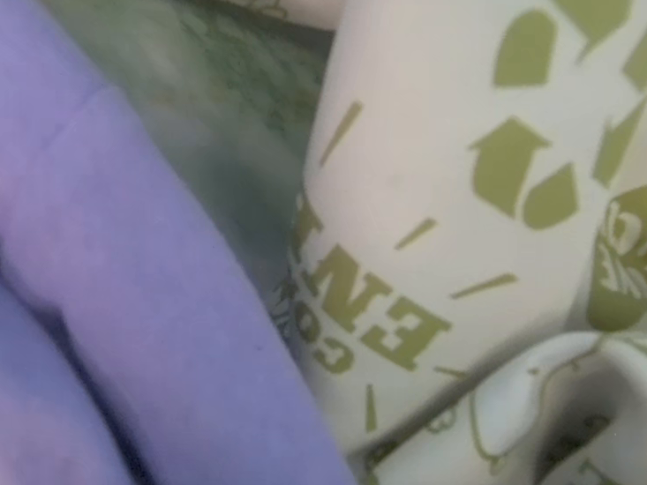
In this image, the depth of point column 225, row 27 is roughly 14.8cm.
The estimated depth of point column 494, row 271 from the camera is 9.0cm.
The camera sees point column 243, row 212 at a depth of 15.5cm.
